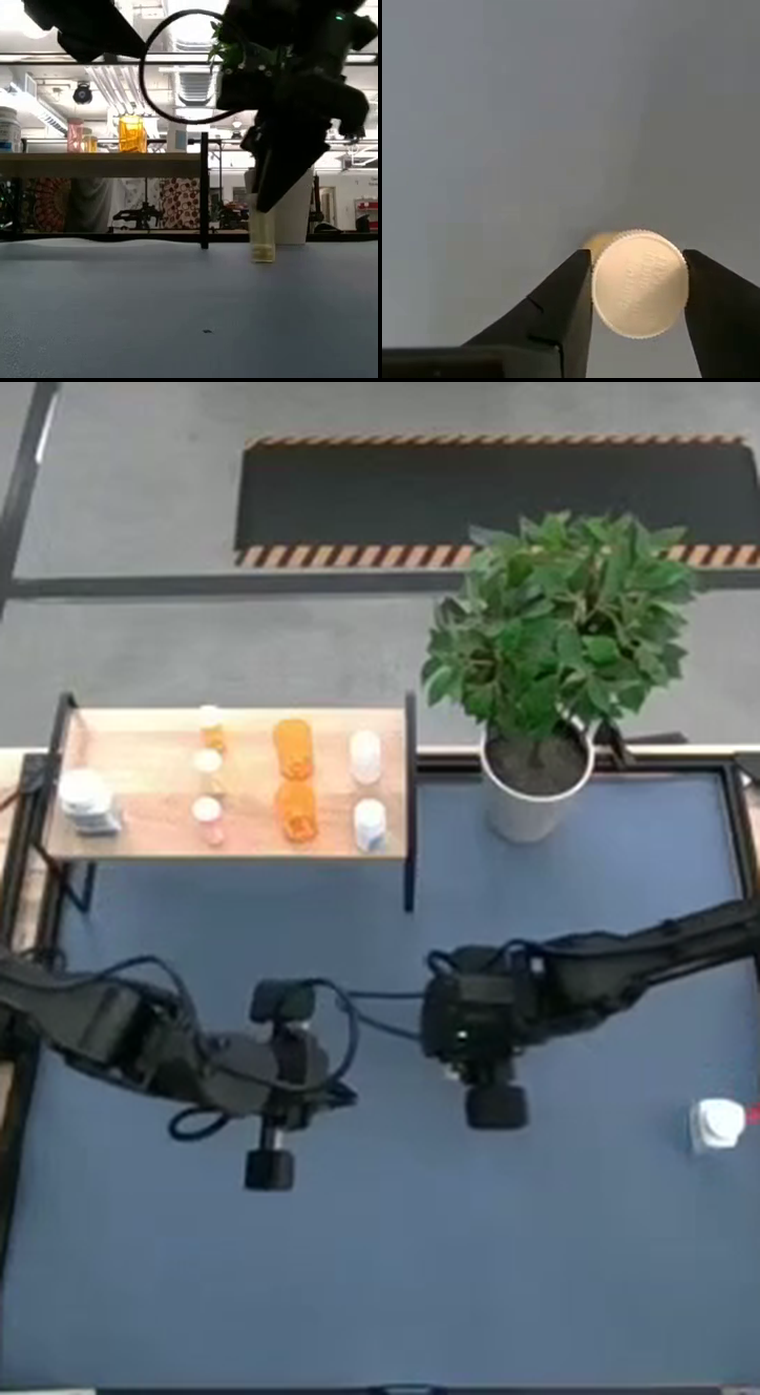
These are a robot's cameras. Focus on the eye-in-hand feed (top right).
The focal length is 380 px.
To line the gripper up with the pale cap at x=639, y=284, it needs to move 0.3 centimeters to the left.
